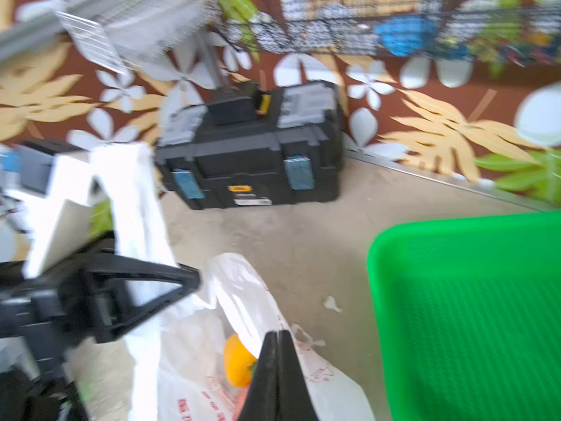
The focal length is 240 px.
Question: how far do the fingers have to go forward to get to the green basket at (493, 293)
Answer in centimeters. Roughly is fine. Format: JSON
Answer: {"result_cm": 21}

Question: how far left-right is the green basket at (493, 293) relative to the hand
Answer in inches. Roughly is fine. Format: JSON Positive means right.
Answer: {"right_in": 13}

